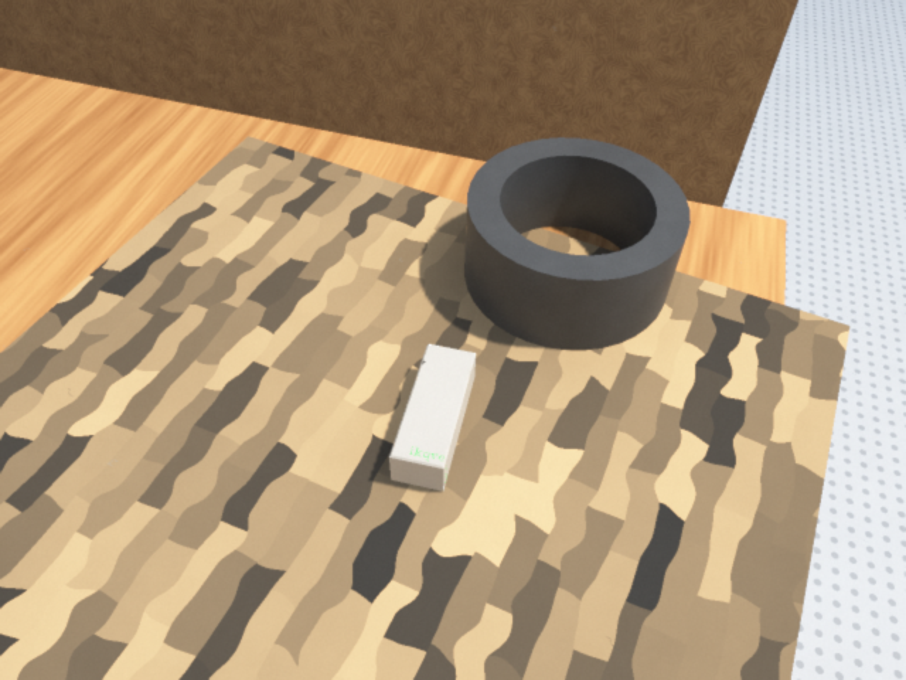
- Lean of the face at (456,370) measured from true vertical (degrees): 90°
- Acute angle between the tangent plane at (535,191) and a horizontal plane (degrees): 90°
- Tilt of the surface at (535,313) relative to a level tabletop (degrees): 90°
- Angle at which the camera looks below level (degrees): 49°
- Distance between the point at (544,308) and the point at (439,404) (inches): 2.7 inches
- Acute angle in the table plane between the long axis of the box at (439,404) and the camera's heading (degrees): 12°
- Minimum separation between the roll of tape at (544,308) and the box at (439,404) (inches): 1.3 inches
